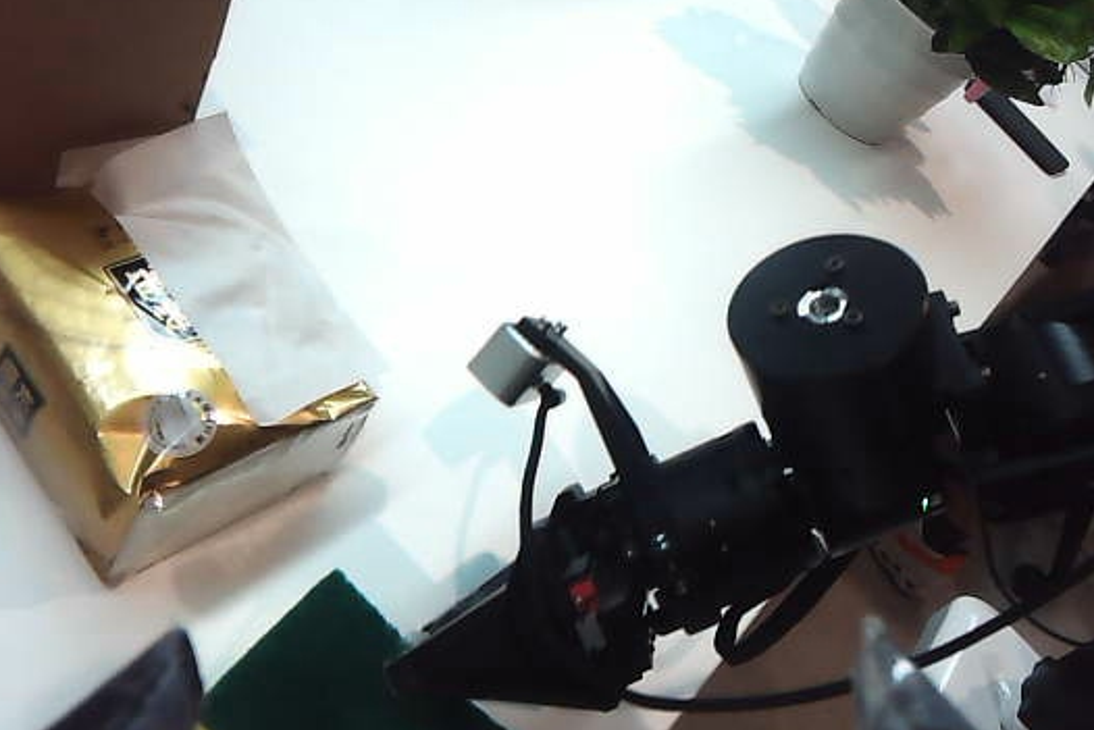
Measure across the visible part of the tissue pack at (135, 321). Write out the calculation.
Real size ≈ 13.7 cm
Edge pixels: (57, 192), (250, 510)
Size in pixels = sqrt((250 - 57)^2 + (510 - 192)^2) = 372 px
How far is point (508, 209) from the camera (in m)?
0.586
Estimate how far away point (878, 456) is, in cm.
29.4
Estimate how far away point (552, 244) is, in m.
0.586
